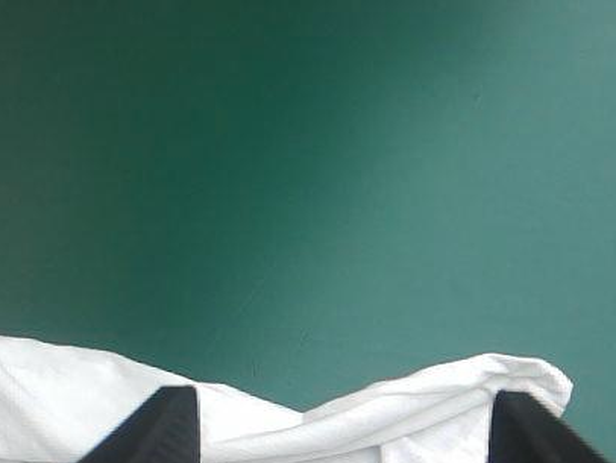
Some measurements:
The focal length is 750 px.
[request] What's the depth of the spot at pixel <173, 154> in this frame (cm)?
[reply] 51.6
[request] Can you see whether the spot at pixel <540, 333> or the spot at pixel <518, 132> is farther from the camera?
[reply] spot at pixel <518, 132>
[request] The spot at pixel <559, 15> — depth (cm)?
[reply] 55.3
[request] distance from camera to the spot at pixel <439, 255> (cm)?
[reply] 46.1
[request] Camera distance of the spot at pixel <530, 311> (cm)?
[reply] 43.8
[request] Quick one: depth of the spot at pixel <310, 252> (cm)?
[reply] 47.0
[request] Please give distance of the spot at pixel <439, 255> from the spot at pixel <559, 15>. Give it in cm.
[reply] 22.3
